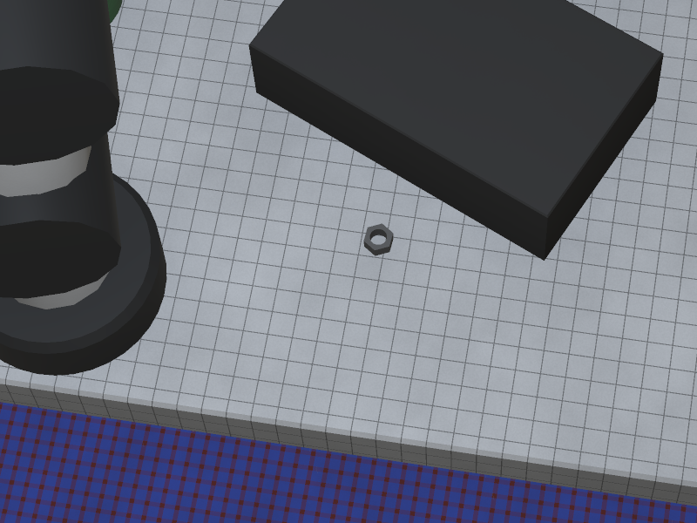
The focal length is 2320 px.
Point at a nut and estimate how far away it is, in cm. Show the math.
Location: (375, 232)
Opposite edges: (375, 226), (382, 254)
Size in pixels = √((382 - 375)² + (254 - 226)²) = 29 px
Real size ≈ 1.5 cm
Depth = focal length × real size / size in pixels = 2320 × 1.5 / 29 = 120.0 cm
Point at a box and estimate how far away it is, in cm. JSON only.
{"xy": [467, 98], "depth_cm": 110.3}
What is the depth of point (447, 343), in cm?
110.4
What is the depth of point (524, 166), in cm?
108.6
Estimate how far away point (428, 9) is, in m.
1.124
